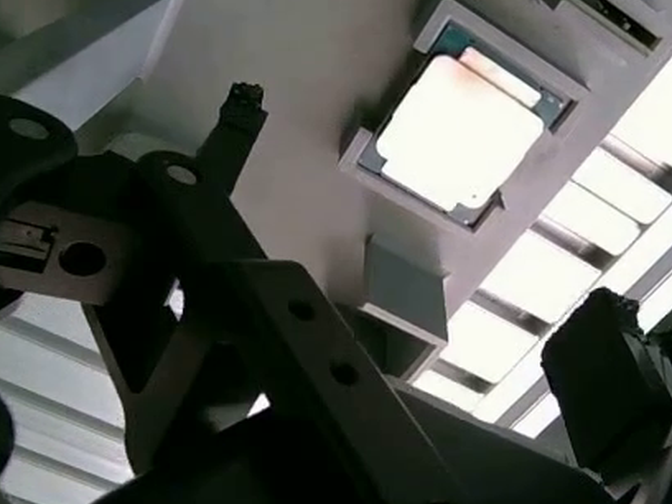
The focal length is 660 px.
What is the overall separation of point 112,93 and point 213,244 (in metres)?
0.12

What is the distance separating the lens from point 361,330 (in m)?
0.26

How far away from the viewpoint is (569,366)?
0.14 meters

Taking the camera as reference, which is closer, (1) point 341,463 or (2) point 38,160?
(1) point 341,463

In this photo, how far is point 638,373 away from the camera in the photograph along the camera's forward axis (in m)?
0.12

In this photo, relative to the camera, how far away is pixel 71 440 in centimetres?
32.8

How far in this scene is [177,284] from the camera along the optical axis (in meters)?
0.10

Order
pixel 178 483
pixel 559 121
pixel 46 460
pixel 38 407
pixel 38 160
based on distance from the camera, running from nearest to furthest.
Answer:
pixel 178 483 < pixel 38 160 < pixel 559 121 < pixel 38 407 < pixel 46 460

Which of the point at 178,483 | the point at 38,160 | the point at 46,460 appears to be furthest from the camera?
the point at 46,460

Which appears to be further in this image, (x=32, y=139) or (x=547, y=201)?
(x=547, y=201)

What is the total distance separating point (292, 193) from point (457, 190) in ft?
0.20

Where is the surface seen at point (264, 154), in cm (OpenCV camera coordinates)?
(-2.5, -3.4, 23.2)

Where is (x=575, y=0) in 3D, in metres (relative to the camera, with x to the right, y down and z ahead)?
(0.064, -0.068, 0.172)

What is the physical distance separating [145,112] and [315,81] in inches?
2.34

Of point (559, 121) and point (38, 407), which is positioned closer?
point (559, 121)

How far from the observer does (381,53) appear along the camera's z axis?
0.688 ft

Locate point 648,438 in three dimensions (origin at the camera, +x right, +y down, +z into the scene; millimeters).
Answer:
(57, 34, 114)

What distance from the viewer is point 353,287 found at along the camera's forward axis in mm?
260

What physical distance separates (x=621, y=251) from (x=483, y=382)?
0.09 metres

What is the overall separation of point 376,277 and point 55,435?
0.647 feet

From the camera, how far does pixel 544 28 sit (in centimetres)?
20.1

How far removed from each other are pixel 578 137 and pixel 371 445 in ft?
0.59

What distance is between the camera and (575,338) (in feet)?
0.46
